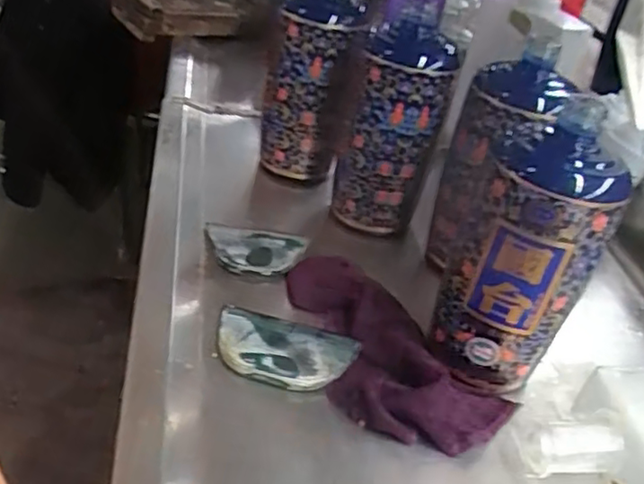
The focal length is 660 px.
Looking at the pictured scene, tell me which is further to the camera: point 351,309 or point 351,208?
point 351,208

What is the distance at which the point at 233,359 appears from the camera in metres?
0.413

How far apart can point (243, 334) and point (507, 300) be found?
0.170m

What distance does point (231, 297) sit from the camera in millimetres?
475

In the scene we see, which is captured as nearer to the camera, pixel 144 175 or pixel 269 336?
pixel 269 336

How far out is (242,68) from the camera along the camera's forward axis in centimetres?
82.8

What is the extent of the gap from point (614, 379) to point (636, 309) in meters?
0.171

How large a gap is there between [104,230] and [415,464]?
1318mm

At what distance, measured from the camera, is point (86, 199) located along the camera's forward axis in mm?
1392

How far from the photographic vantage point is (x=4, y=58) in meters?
1.274

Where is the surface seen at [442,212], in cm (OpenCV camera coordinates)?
(9.6, -2.3, 52.5)

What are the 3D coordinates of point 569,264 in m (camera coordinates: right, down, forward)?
(0.140, 0.013, 0.372)

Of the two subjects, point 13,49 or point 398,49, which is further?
point 13,49

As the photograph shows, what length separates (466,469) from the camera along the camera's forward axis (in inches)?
14.64

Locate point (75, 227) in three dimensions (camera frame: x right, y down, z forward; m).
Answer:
(-0.565, -0.034, 1.509)

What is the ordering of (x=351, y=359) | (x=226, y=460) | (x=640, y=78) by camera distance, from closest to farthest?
(x=226, y=460)
(x=351, y=359)
(x=640, y=78)

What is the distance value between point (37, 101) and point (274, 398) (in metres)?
1.124

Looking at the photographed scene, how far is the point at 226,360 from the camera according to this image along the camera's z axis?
0.416 metres

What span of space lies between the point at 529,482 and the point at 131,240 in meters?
1.336

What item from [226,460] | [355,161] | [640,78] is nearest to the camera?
[226,460]

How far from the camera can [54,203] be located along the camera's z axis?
142.3cm

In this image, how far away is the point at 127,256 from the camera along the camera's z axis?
159.0cm

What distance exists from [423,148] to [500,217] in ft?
0.541
